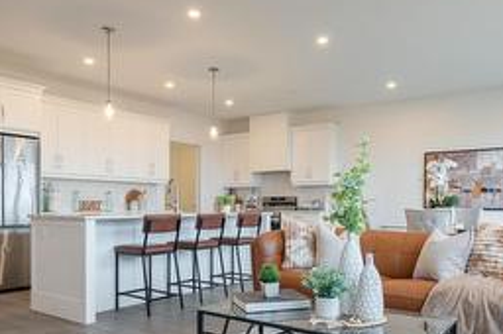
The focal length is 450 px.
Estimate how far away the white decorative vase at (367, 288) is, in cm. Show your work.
Endpoints: (369, 252), (368, 324)
Real size ≈ 35.3 cm
Size in pixels = sqrt((369 - 368)^2 + (324 - 252)^2) = 72 px
Depth = focal length * real size / size in pixels = 450 * 35.3 / 72 = 220.6 cm
